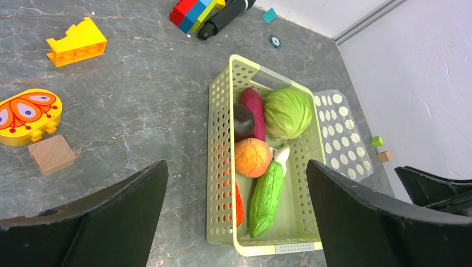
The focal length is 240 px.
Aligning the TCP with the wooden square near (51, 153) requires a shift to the left.
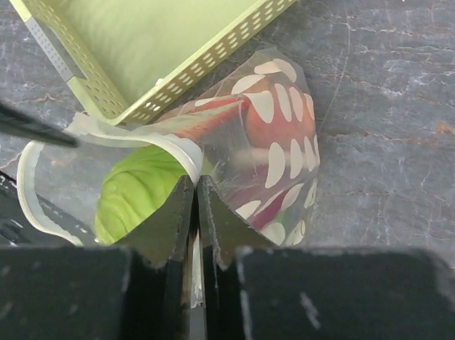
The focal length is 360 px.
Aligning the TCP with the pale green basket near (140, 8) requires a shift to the left.
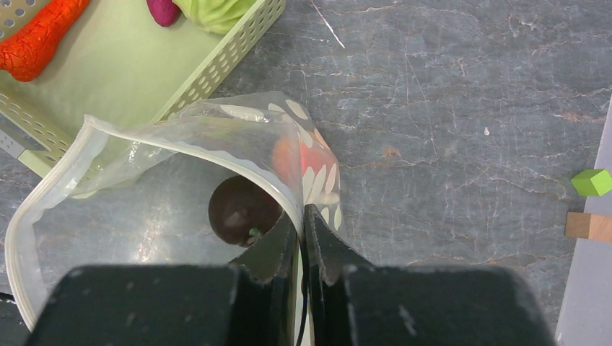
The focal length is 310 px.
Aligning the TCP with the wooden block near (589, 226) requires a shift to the right.
